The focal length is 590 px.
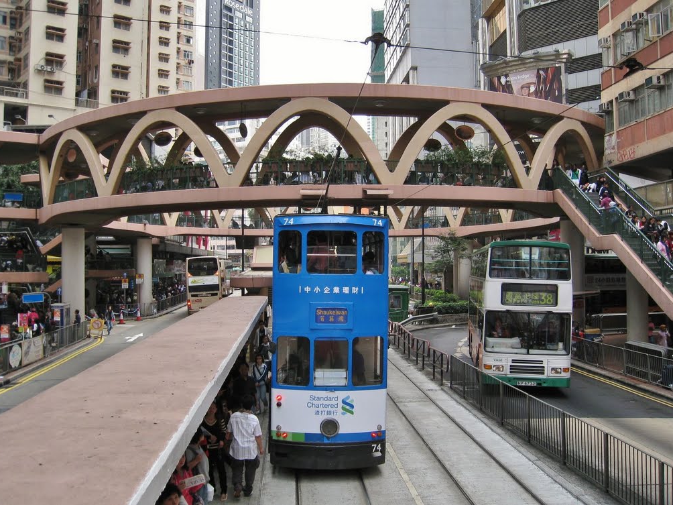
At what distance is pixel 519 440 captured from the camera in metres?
12.4

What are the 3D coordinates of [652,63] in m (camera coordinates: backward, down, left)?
(-22.59, -7.26, -12.14)

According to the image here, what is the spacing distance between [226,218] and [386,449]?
40574mm

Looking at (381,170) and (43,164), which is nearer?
(381,170)

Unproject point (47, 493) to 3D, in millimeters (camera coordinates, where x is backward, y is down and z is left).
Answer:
(-3611, 1481, 1776)

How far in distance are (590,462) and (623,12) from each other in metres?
22.9

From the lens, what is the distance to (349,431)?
9.91 m

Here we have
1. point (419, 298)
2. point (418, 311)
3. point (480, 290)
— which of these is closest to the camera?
point (480, 290)

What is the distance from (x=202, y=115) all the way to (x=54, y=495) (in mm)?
24165

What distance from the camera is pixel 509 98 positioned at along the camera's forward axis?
23938mm

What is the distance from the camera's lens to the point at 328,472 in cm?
1059

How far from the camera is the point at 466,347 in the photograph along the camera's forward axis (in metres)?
28.9

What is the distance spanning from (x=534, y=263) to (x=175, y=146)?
61.0ft

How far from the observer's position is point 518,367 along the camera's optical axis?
53.1 ft

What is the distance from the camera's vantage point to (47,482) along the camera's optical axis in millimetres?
3789

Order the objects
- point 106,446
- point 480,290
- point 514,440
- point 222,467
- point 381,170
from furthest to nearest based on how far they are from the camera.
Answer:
point 381,170, point 480,290, point 514,440, point 222,467, point 106,446

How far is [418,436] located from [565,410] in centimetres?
458

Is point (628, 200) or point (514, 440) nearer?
point (514, 440)

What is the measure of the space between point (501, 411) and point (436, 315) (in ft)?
85.8

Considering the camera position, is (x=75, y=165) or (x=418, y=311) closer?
(x=75, y=165)

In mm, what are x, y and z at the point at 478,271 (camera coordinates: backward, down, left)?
(-18761, 599, -4523)

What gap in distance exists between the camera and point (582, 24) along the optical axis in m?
52.1

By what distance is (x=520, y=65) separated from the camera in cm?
5326
